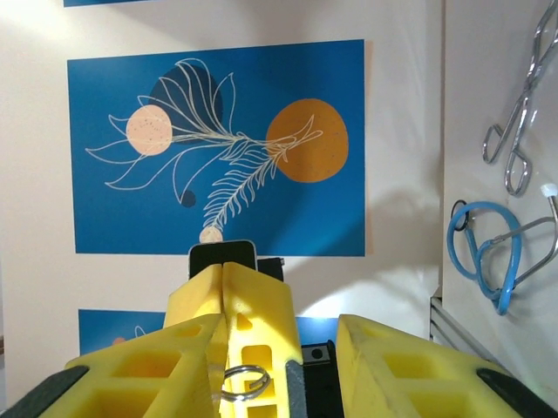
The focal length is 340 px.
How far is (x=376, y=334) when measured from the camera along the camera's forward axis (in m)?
0.078

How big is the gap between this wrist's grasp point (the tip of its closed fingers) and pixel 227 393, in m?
0.035

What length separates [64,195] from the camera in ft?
2.454

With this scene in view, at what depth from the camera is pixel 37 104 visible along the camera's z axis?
2.443 feet

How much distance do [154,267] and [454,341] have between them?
58.1 cm

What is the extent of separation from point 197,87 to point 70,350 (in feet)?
2.138

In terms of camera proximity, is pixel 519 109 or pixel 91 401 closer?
pixel 91 401

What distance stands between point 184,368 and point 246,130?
645mm

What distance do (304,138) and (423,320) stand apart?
1.372 ft

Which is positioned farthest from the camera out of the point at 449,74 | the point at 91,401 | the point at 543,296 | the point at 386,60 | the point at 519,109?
the point at 386,60

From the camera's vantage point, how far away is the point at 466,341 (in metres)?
0.503

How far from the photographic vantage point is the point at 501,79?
0.401 meters

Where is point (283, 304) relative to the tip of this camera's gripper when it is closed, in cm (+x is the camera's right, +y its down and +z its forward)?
(0.1, 0.1, 3.0)

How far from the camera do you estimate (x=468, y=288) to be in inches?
19.48

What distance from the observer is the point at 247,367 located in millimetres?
109

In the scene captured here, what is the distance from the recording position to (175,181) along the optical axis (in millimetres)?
707

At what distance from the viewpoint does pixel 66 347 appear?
0.772 metres

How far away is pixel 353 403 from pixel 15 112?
0.942 metres

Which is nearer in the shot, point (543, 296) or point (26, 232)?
point (543, 296)

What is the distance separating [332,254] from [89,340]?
576 millimetres

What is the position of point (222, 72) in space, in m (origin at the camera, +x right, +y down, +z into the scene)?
(-0.108, -0.271, 0.679)

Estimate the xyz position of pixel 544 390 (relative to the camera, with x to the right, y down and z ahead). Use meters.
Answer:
(0.257, 0.175, 0.327)

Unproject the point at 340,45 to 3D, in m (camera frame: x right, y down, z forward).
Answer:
(0.120, -0.310, 0.646)

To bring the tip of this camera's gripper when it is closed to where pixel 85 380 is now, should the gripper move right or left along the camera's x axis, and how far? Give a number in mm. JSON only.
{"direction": "left", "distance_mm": 35}

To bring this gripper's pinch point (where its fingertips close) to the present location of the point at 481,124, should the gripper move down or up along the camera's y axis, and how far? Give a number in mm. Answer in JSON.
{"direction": "up", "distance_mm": 146}

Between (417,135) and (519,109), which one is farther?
(417,135)

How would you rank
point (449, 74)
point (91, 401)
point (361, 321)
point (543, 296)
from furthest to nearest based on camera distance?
point (449, 74)
point (543, 296)
point (361, 321)
point (91, 401)
